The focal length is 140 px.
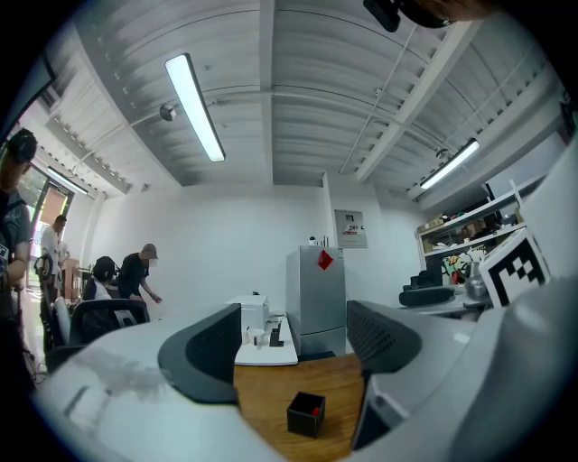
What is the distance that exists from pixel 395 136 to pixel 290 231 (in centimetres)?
177.2

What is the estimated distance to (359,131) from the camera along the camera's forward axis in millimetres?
1326

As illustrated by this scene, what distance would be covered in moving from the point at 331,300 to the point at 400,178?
2.481 metres

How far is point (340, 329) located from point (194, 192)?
2730 mm

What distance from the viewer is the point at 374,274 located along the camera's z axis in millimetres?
1621

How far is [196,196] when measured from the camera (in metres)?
1.904

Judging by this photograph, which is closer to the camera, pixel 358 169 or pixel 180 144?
pixel 180 144

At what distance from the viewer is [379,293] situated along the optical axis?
5.091 feet

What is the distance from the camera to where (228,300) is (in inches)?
60.72

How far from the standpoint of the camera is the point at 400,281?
1.816m

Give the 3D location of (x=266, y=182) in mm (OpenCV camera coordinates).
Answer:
(-399, -805, 2089)

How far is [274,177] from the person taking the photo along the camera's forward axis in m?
2.144

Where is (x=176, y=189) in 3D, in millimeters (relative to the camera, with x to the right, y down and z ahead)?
(-2023, -771, 1913)

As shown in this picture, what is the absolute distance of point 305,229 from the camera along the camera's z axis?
1.915m

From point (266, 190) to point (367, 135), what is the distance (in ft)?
5.248

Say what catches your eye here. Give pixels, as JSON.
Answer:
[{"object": "ceiling tube lights", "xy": [194, 107]}]
